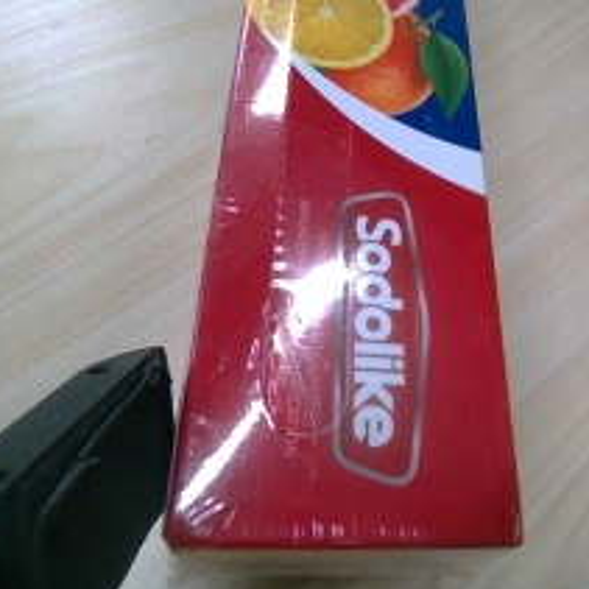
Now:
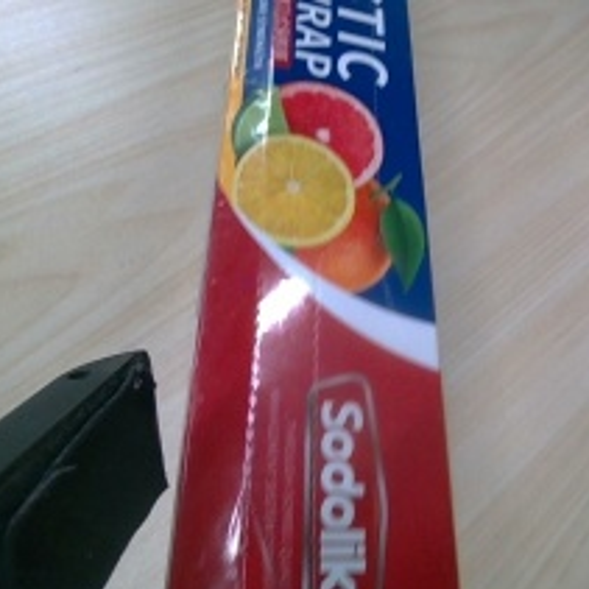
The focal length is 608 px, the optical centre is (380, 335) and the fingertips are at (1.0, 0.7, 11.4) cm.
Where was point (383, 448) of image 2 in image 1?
[424, 264]
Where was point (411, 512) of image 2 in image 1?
[455, 330]
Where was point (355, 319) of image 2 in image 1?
[394, 140]
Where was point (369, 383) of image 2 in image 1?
[409, 202]
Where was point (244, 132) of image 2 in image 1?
out of view
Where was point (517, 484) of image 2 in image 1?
[566, 368]
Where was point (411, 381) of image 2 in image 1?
[456, 202]
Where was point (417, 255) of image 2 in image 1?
[460, 86]
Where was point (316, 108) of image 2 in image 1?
out of view
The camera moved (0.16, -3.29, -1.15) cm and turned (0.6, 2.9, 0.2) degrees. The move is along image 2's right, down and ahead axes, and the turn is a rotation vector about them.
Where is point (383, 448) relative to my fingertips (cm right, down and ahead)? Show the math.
Same point in image 1: (424, 264)
Lens distortion: small
Corrected for the turn = (424, 264) rotated by (-0.6, -2.9, -0.2) degrees = (393, 271)
Shift in y = 271 − 448 = -177 px
Pixels from centre = 271 − 335 = -64 px
Depth = (focal length × move down − pixels from centre × move ahead) / shift = (608 × (-3.29) − (-64) × (-1.15)) / (-177) = (-2000.32 − 73.6) / (-177) = -2073.92 / (-177) = 11.7 cm
Right of the camera = (x − centre x) × depth / focal length = (383 − 380) × 11.7 / 608 = 0.1 cm
Down from the camera = (y − centre y) × depth / focal length = (448 − 335) × 11.7 / 608 = 2.2 cm
Offset = (right, down, depth) − fingertips = (0.1, 2.2, 11.7) − (1.0, 0.7, 11.4) = (-0.9, 1.5, 0.3) cm
Between the fingers? maybe
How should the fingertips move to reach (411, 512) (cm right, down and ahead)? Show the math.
Same point in image 1: (455, 330)
Lens distortion: small
Corrected for the turn = (455, 330) rotated by (-0.6, -2.9, -0.2) degrees = (424, 336)
Shift in y = 336 − 512 = -176 px
Pixels from centre = 336 − 335 = 1 px
Depth = (focal length × move down − pixels from centre × move ahead) / shift = (608 × (-3.29) − 1 × (-1.15)) / (-176) = (-2000.32 − (-1.15)) / (-176) = -1999.17 / (-176) = 11.4 cm
Right of the camera = (x − centre x) × depth / focal length = (411 − 380) × 11.4 / 608 = 0.6 cm
Down from the camera = (y − centre y) × depth / focal length = (512 − 335) × 11.4 / 608 = 3.3 cm
Offset = (right, down, depth) − fingertips = (0.6, 3.3, 11.4) − (1.0, 0.7, 11.4) = (-0.4, 2.6, 0.0) cm
Between the fingers? no
